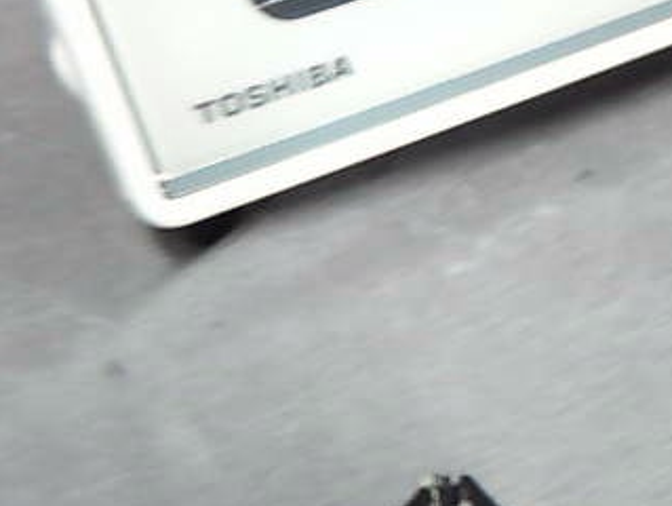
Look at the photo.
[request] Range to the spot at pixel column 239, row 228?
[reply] It's 28.9 centimeters away.
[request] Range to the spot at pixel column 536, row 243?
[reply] It's 26.3 centimeters away.
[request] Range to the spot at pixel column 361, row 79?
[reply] It's 25.0 centimeters away.
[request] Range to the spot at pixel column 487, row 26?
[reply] It's 25.4 centimeters away.
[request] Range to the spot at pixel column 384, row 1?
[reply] It's 24.0 centimeters away.
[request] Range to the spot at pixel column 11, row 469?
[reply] It's 23.6 centimeters away.
